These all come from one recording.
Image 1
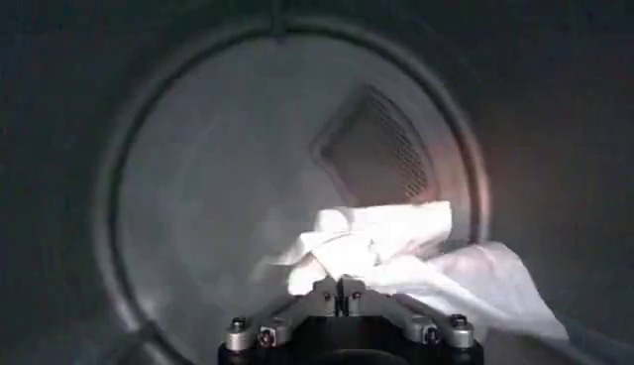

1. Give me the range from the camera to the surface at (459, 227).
21.5 in
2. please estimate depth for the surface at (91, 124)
17.3 in
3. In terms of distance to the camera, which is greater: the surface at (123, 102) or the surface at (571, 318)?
the surface at (123, 102)
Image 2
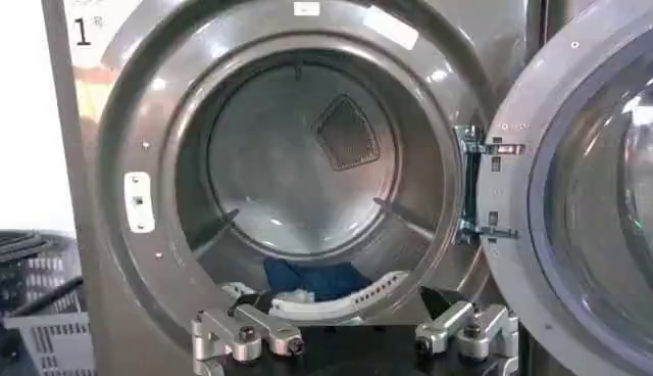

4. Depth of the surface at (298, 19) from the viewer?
7.3 in
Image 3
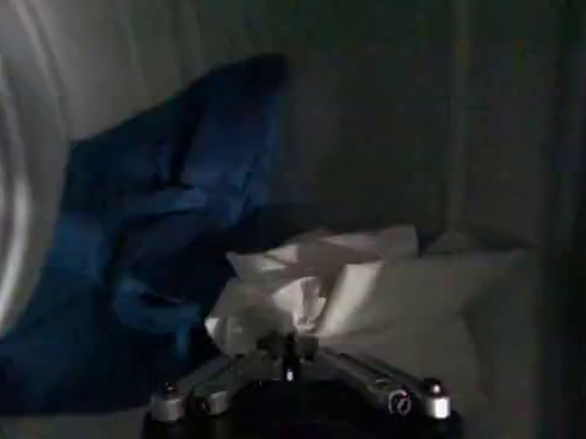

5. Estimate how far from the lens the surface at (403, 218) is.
9.1 in
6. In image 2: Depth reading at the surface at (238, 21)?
7.3 in
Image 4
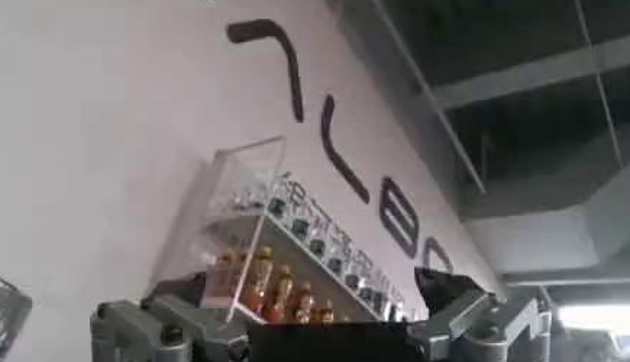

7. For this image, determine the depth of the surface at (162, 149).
9.3 in
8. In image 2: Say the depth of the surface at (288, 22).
7.3 in
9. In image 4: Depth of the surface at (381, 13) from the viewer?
18.2 in
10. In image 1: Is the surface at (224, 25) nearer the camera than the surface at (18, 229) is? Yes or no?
no
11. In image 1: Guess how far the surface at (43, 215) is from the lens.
16.1 in
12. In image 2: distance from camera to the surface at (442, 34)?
7.3 in
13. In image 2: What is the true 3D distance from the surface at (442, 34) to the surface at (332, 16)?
2.4 in
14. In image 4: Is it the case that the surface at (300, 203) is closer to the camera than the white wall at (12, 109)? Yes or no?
no
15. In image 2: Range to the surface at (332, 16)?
7.3 in
